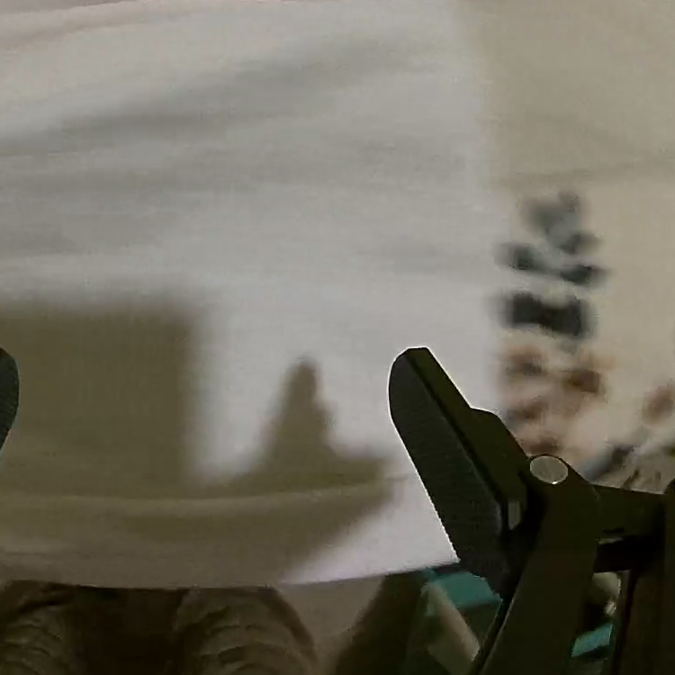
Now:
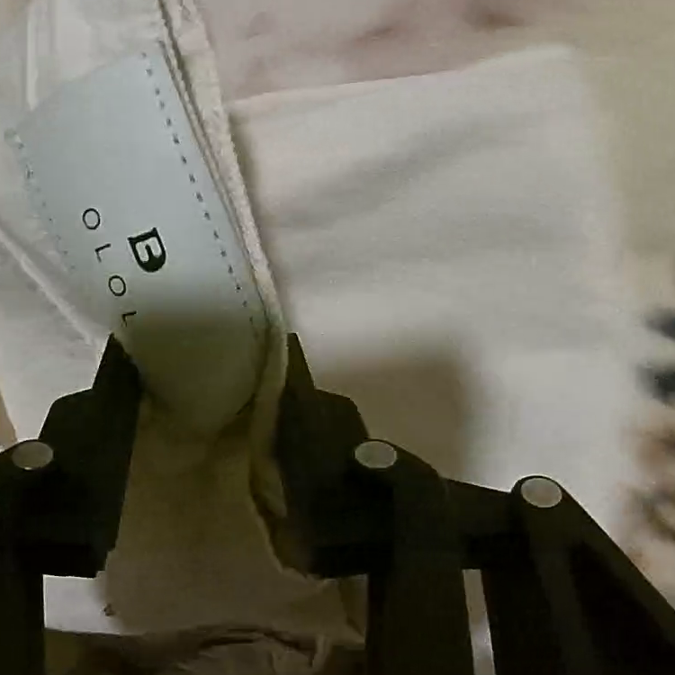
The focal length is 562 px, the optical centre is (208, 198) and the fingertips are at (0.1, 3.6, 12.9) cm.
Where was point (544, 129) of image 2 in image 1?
[422, 66]
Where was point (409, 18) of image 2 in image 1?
out of view
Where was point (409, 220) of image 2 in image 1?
[275, 137]
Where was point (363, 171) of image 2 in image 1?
[235, 83]
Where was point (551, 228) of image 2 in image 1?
[417, 158]
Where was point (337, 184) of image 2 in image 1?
[205, 94]
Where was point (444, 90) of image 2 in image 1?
[327, 16]
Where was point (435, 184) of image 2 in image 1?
[307, 104]
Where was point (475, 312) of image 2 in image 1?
[330, 233]
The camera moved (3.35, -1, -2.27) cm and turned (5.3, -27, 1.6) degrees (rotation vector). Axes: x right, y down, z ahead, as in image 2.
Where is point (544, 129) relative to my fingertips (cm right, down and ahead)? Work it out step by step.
Same point in image 1: (422, 66)
Lens distortion: too large to triangulate
Depth by eye ≈ 13.5 cm
Right of the camera ≈ 9.4 cm
Down from the camera ≈ -1.9 cm
Offset = (right, down, depth) - fingertips = (9.4, -1.9, 13.5) - (0.1, 3.6, 12.9) = (9.3, -5.5, 0.6) cm
Is that point where the fingertips would close? no
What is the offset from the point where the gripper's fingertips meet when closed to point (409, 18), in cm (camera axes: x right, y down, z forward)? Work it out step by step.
Same point in image 1: out of view, so can't triangulate
Depth by eye ≈ 15.3 cm
Right of the camera ≈ 5.9 cm
Down from the camera ≈ -5.3 cm
Offset = (right, down, depth) - fingertips = (5.9, -5.3, 15.3) - (0.1, 3.6, 12.9) = (5.8, -8.9, 2.4) cm
Is that point where the fingertips would close? no
